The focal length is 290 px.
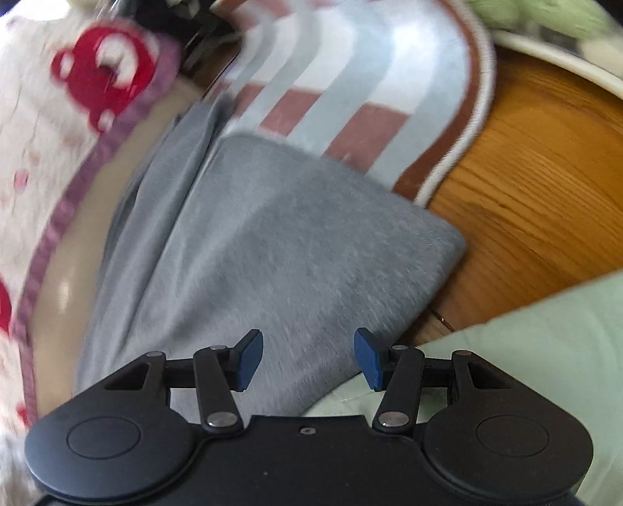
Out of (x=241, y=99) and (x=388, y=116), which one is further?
(x=241, y=99)

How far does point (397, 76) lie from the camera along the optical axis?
0.614 ft

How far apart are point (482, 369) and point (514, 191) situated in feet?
0.398

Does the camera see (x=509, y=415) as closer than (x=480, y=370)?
Yes

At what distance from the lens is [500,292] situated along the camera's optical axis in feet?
0.447

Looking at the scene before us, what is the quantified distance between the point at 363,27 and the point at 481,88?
143mm

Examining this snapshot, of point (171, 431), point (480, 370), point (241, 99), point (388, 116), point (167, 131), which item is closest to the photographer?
point (171, 431)

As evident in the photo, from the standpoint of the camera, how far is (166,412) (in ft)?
0.184

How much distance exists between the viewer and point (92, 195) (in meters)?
0.450

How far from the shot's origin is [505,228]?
14.0 cm

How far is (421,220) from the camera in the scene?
6.26 inches

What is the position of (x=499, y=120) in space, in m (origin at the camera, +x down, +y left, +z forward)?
(-0.105, -0.128, 0.144)

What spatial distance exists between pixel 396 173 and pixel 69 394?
995mm

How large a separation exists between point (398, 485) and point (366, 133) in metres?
0.220

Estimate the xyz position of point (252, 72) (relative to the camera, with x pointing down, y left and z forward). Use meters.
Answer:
(-0.329, 0.089, 0.381)

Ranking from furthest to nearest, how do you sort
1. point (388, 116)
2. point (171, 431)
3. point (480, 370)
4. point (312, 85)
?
point (312, 85) → point (388, 116) → point (480, 370) → point (171, 431)

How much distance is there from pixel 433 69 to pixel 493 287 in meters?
0.158

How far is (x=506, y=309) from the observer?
5.22 inches

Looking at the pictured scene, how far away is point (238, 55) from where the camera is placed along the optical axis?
45.4cm

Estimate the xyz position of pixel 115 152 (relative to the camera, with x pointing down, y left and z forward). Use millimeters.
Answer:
(-239, 368, 435)

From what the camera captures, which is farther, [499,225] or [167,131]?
[167,131]

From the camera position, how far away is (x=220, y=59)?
513 mm

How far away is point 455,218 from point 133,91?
1.764ft
